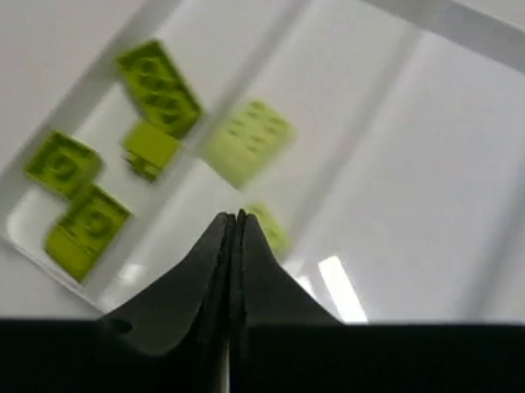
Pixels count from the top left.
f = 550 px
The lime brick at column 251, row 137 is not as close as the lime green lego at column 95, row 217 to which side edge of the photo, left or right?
Left
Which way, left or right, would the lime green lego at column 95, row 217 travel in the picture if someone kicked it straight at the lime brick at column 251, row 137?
Right
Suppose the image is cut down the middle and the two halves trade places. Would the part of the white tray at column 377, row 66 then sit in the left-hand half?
Yes
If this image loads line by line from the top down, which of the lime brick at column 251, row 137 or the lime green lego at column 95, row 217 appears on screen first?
The lime brick
